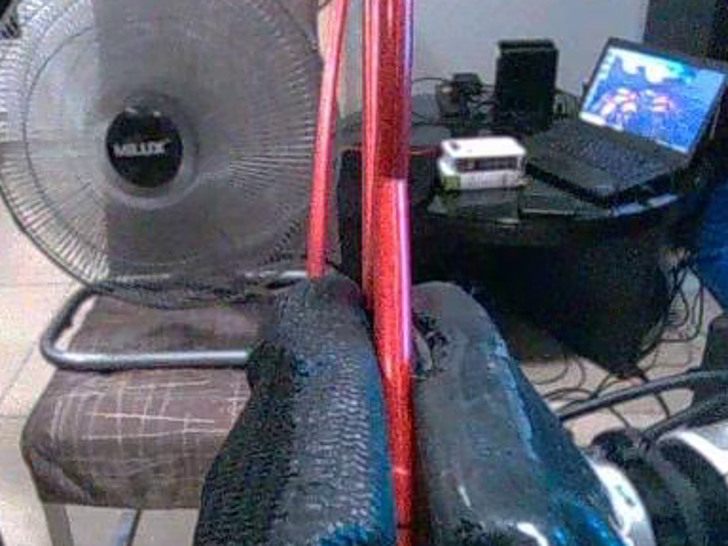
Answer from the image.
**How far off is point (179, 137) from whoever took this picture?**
About 0.897 m.

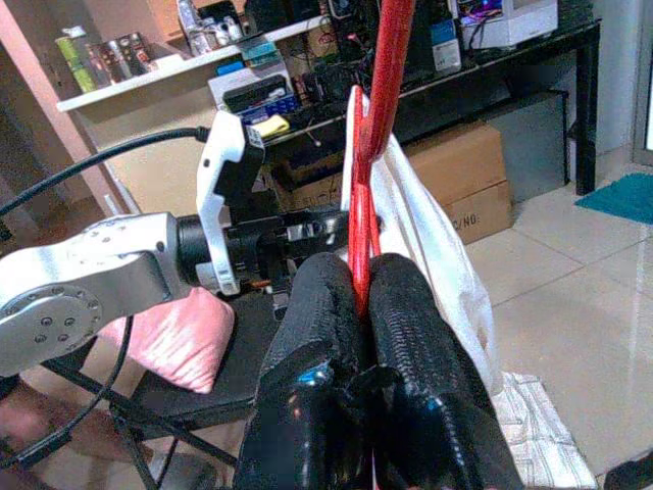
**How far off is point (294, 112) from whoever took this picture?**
About 1.368 m.

